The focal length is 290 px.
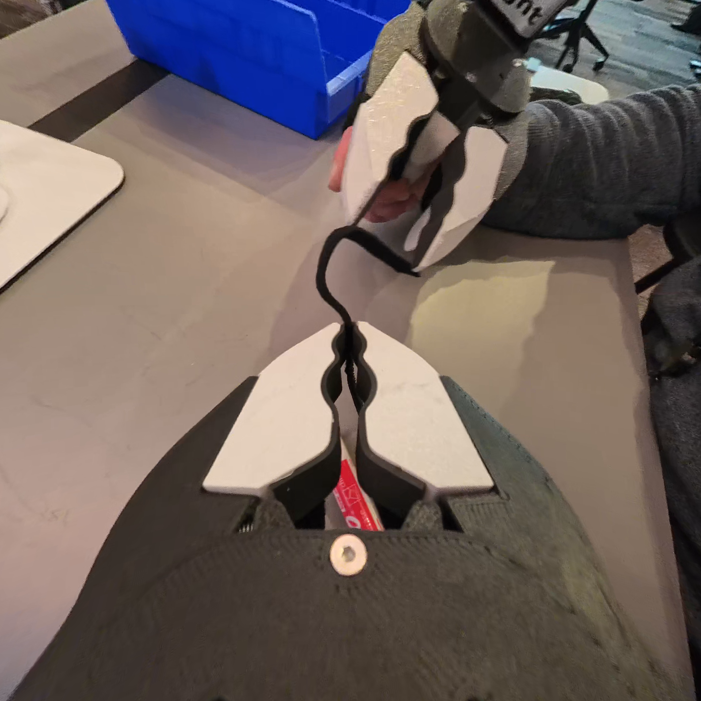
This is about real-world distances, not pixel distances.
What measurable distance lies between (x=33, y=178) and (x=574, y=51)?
3.562m

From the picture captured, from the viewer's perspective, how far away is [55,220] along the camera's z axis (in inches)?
9.46

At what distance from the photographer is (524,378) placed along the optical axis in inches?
9.27

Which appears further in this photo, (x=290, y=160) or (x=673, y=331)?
(x=290, y=160)

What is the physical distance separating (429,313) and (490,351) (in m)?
0.058

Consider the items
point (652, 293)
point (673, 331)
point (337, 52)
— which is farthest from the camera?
point (337, 52)

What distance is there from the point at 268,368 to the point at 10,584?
18.9 centimetres

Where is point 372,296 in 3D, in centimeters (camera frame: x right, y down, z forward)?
(1.9, -4.6, 25.2)

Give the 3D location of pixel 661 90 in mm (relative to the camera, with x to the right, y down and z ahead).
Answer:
(282, -236, 268)

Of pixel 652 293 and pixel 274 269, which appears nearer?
pixel 274 269

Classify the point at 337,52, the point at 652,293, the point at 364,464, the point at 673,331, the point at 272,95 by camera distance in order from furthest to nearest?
the point at 337,52, the point at 272,95, the point at 652,293, the point at 673,331, the point at 364,464

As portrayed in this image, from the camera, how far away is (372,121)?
13.3 centimetres

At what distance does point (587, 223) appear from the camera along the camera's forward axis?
29.8cm

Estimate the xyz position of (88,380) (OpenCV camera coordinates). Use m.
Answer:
(-0.173, 0.020, 0.195)

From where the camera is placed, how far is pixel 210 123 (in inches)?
12.77

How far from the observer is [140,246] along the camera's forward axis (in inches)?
9.66

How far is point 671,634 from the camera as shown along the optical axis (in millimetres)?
173

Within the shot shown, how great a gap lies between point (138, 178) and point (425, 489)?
360 mm

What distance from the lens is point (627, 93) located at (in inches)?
87.88

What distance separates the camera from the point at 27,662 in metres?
0.137

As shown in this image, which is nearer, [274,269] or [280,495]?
[280,495]

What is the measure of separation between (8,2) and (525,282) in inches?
130.21

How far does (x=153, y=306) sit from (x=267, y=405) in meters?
0.194
